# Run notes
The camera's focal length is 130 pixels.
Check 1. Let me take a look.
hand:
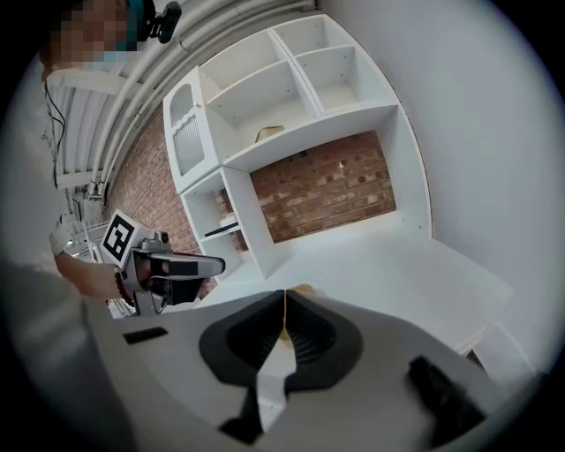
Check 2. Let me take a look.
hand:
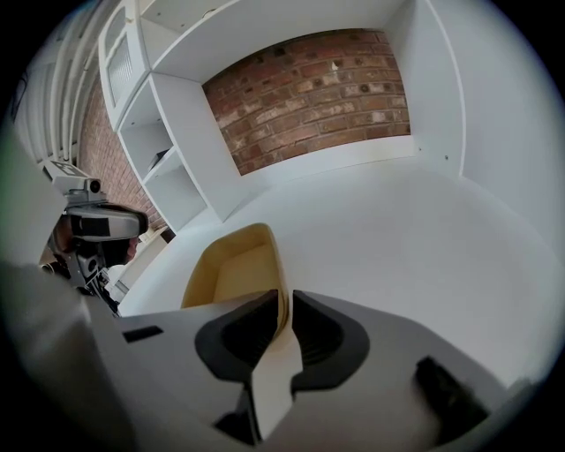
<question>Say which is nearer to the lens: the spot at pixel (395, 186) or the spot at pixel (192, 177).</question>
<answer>The spot at pixel (395, 186)</answer>
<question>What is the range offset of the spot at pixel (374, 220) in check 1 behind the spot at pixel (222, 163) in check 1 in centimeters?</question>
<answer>12.9 centimeters</answer>
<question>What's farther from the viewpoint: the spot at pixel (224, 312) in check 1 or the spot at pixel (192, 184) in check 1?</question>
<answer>The spot at pixel (192, 184) in check 1</answer>
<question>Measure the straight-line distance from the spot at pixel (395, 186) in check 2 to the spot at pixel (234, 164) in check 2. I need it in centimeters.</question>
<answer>53.7 centimeters</answer>
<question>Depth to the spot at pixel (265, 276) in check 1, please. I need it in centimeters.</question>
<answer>55.9 centimeters</answer>
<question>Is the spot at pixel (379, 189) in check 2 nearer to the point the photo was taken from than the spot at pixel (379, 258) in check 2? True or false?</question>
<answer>False</answer>
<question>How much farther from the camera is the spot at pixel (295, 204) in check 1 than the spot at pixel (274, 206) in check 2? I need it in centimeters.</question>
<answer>40.9 centimeters</answer>
